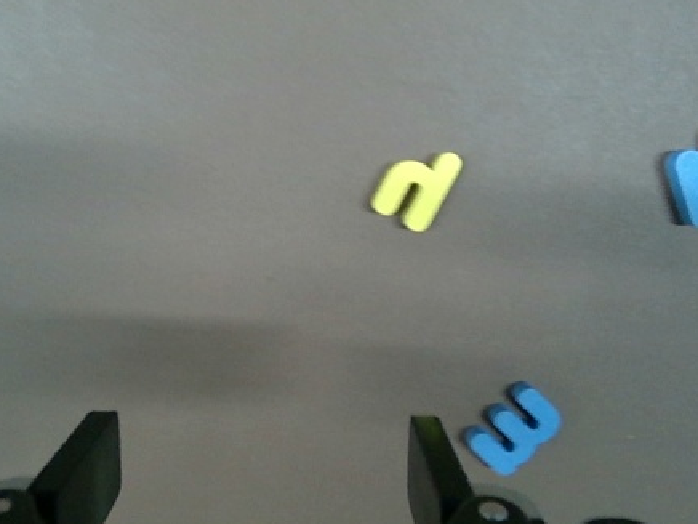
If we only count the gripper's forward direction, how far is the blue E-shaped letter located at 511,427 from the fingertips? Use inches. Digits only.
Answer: 3.6
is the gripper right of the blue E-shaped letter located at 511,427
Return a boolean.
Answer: False
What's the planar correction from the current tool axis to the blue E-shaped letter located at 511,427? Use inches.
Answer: 3.8 to the right, then 1.3 down
